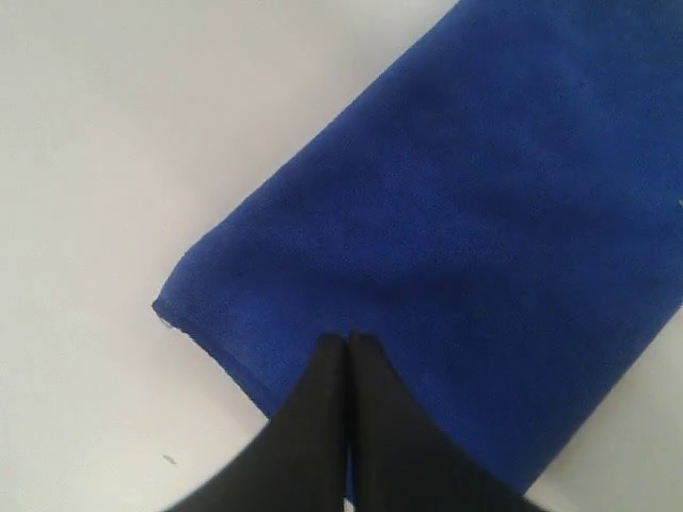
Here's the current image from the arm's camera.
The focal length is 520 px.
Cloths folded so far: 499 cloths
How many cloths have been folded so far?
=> 499 cloths
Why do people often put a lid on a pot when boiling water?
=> A lid traps heat, so the water boils faster and uses less energy.
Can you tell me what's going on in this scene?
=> A deep blue piece of cloth lies at an angle on a plain, pale surface and runs toward the right side of the view. A dark, pointed shape, likely part of the gripper, reaches up from the bottom edge and overlaps the cloth.
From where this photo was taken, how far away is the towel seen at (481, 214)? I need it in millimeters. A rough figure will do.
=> 234
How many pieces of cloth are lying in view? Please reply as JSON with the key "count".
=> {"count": 1}
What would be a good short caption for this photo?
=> Blue cloth on a pale surface
